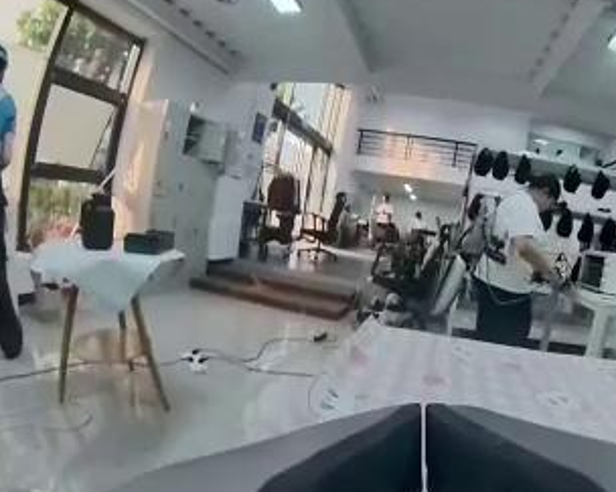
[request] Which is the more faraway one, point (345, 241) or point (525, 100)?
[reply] point (345, 241)
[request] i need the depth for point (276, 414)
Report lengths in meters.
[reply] 0.28 m
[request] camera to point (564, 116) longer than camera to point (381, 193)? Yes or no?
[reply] no
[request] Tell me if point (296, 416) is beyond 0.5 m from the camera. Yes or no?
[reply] no
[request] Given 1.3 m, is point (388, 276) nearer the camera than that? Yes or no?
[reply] no
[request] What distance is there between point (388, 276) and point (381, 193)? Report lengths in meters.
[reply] 1.99 m
